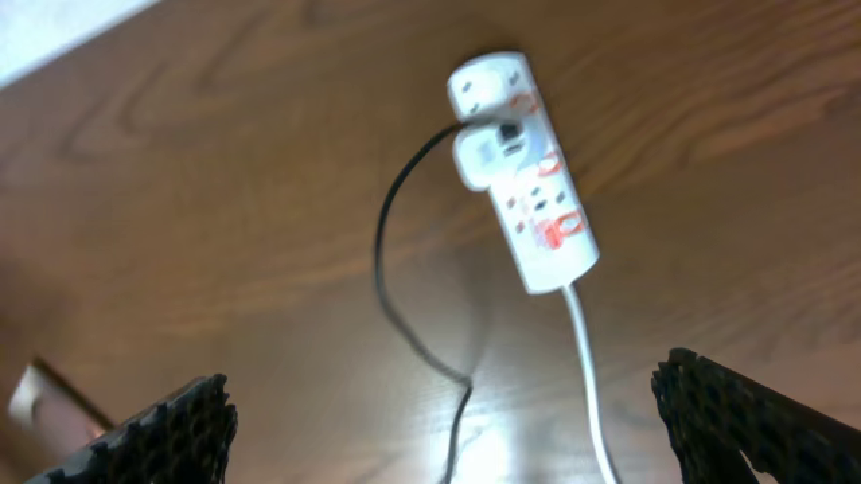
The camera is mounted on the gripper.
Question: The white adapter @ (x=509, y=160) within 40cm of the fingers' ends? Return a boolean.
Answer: true

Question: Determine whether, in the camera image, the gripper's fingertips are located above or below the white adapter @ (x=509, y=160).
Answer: below

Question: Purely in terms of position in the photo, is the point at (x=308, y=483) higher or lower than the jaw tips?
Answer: lower

